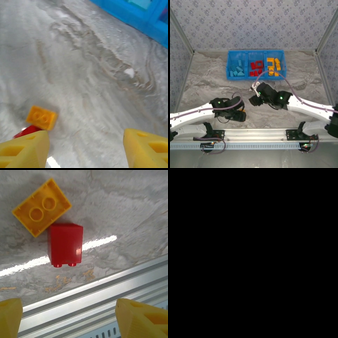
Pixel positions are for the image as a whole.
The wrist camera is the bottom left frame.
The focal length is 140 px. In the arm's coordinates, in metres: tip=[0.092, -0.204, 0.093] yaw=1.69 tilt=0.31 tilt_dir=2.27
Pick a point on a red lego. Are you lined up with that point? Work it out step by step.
Red lego: at (65, 243)
Spot straight below the gripper: (51, 264)
Gap right in the picture ≈ 0.010 m
Gap up in the picture ≈ 0.032 m
Picture right, in the arm's axes = (cos(yaw), sin(yaw)) = (cos(1.69), sin(1.69)) = (-0.119, 0.993)
Picture up, in the arm's axes = (-sin(yaw), cos(yaw)) = (-0.993, -0.119)
Move = gap right × picture right + gap up × picture up = 0.010 × (-0.119, 0.993) + 0.032 × (-0.993, -0.119) = (-0.033, 0.006) m
Target = tip + move = (0.092, -0.204) + (-0.033, 0.006) = (0.059, -0.198) m
Distance to move = √((-0.033)² + 0.006²) = 0.034 m
Lined up (within 0.02 m)? 0.034 ≥ 0.02, so no
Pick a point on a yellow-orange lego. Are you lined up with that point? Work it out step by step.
Yellow-orange lego: at (41, 207)
Spot straight below the gripper: (51, 264)
Gap right in the picture ≈ -0.010 m
Gap up in the picture ≈ 0.067 m
Picture right, in the arm's axes = (cos(yaw), sin(yaw)) = (cos(1.69), sin(1.69)) = (-0.119, 0.993)
Picture up, in the arm's axes = (-sin(yaw), cos(yaw)) = (-0.993, -0.119)
Move = gap right × picture right + gap up × picture up = -0.010 × (-0.119, 0.993) + 0.067 × (-0.993, -0.119) = (-0.065, -0.018) m
Target = tip + move = (0.092, -0.204) + (-0.065, -0.018) = (0.027, -0.222) m
Distance to move = √((-0.065)² + (-0.018)²) = 0.067 m
Lined up (within 0.02 m)? 0.067 ≥ 0.02, so no
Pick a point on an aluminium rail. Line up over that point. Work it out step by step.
Aluminium rail: at (100, 289)
Spot straight below the gripper: (51, 264)
Gap right in the picture ≈ 0.072 m
Gap up in the picture ≈ -0.048 m
Picture right, in the arm's axes = (cos(yaw), sin(yaw)) = (cos(1.69), sin(1.69)) = (-0.119, 0.993)
Picture up, in the arm's axes = (-sin(yaw), cos(yaw)) = (-0.993, -0.119)
Move = gap right × picture right + gap up × picture up = 0.072 × (-0.119, 0.993) + (-0.048) × (-0.993, -0.119) = (0.039, 0.077) m
Target = tip + move = (0.092, -0.204) + (0.039, 0.077) = (0.131, -0.127) m
Distance to move = √(0.039² + 0.077²) = 0.086 m
Lined up before the move (within 0.02 m)? 0.086 ≥ 0.02, so no
